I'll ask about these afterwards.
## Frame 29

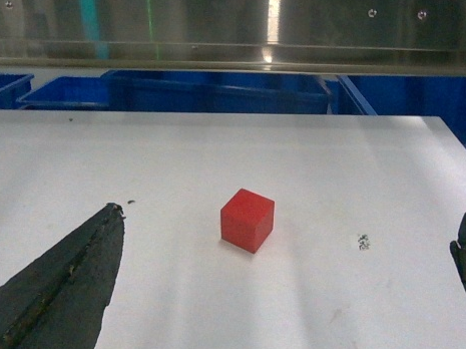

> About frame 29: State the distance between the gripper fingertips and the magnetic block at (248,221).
9.3 inches
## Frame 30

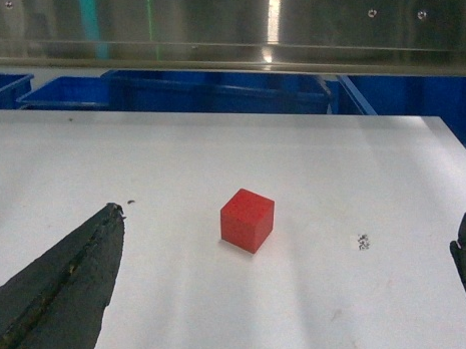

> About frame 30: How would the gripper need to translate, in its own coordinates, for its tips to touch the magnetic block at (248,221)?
left: 0.7 inches / down: 6.3 inches / forward: 6.8 inches
